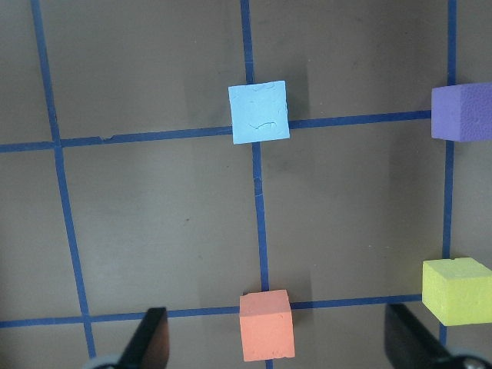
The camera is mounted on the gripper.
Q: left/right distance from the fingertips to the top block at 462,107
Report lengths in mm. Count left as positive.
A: -208
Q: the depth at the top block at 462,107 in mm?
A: 365
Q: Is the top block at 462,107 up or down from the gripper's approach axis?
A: up
